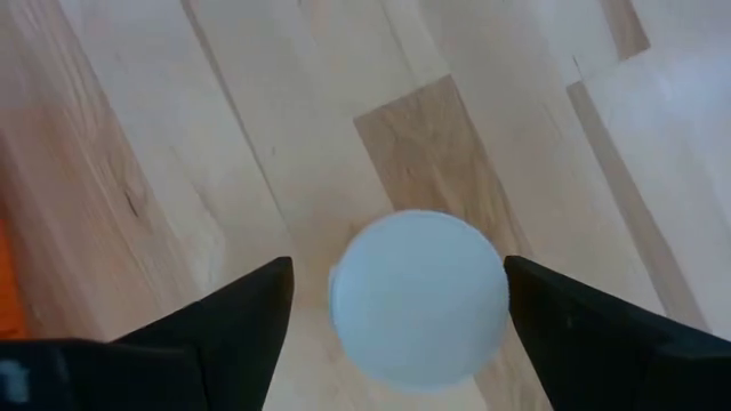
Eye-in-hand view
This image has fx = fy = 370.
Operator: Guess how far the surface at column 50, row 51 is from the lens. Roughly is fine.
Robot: 15 centimeters
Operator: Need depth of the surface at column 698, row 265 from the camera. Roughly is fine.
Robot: 16 centimeters
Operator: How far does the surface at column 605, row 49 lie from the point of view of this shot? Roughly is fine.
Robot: 16 centimeters
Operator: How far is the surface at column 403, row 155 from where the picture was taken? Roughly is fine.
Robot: 16 centimeters
